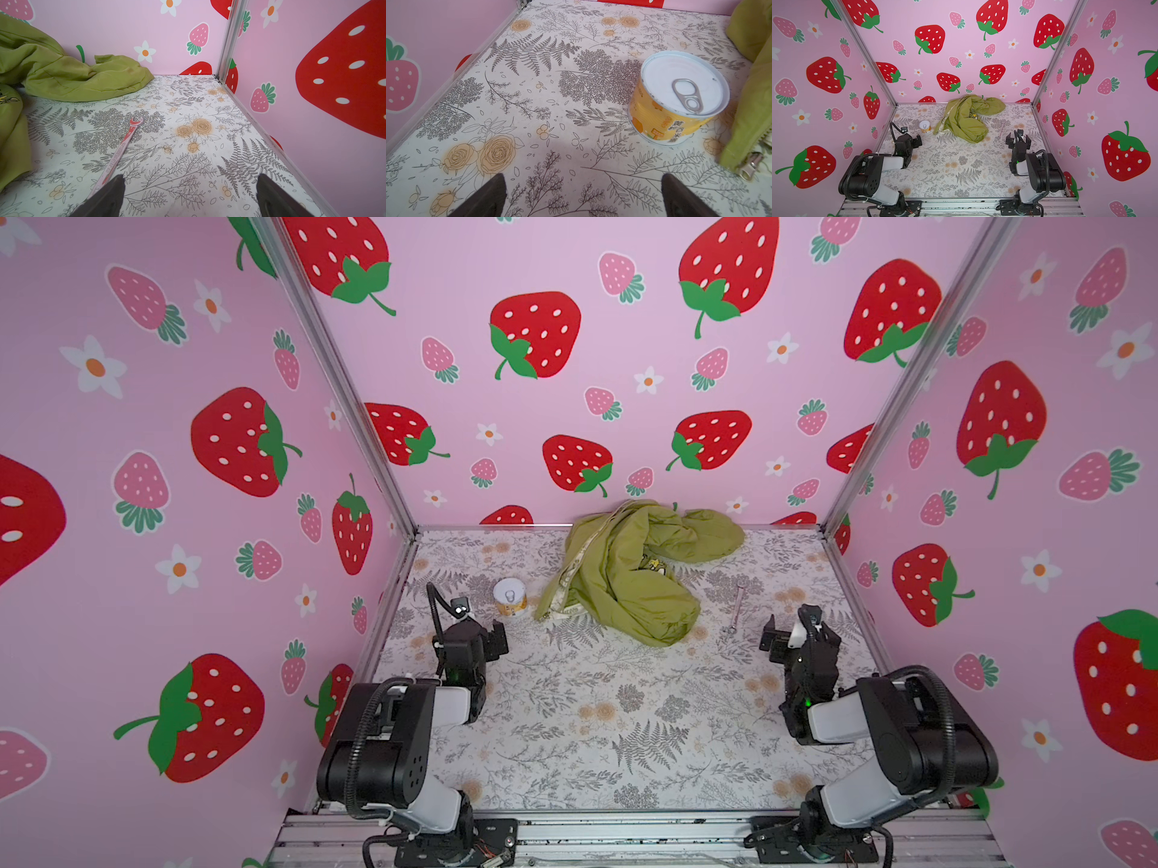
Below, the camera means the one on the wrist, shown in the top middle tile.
Find: distance between gripper tips and the small silver metal slider at pixel (751,167). Answer in inches.
6.6 inches
